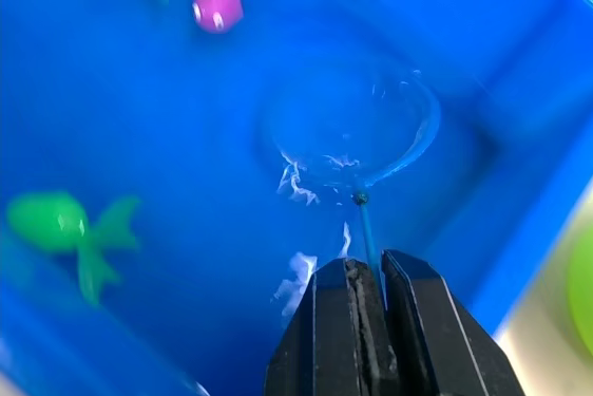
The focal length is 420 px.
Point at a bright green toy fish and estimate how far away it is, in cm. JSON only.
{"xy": [50, 221], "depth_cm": 12.4}
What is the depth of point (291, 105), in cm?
18.1
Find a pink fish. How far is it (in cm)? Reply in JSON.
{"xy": [216, 16], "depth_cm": 17.3}
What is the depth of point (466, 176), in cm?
18.9
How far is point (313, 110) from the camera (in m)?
0.182
